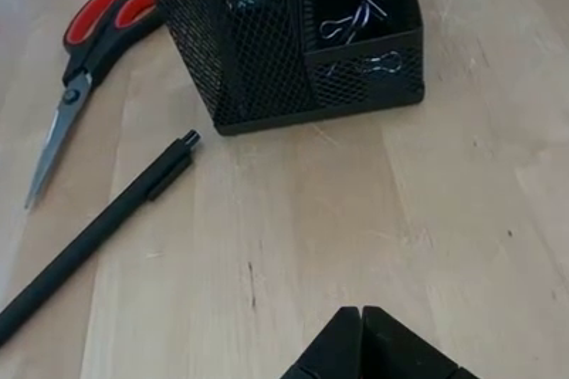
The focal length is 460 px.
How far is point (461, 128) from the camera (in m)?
0.203
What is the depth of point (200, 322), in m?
0.180
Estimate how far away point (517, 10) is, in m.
0.235
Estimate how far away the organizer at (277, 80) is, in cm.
20.2
